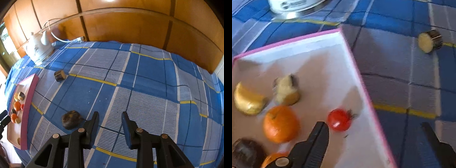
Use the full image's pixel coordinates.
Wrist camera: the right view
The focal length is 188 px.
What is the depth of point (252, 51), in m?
0.26
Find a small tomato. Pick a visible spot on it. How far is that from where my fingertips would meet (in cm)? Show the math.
Where the fingertips would meet: at (371, 124), depth ≈ 13.1 cm
Small tomato: at (339, 120), depth ≈ 19.1 cm
Forward = object depth - fingertip depth = 19.1 - 13.1 = 6.0 cm
Right of the fingertips ≈ -3.4 cm
Down from the fingertips ≈ 1.1 cm
Straight-line distance = √(forward² + right² + down²) = √(6.0² + (-3.4)² + 1.1²) = 7.0 cm
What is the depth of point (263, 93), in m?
0.23
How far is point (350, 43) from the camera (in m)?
0.31
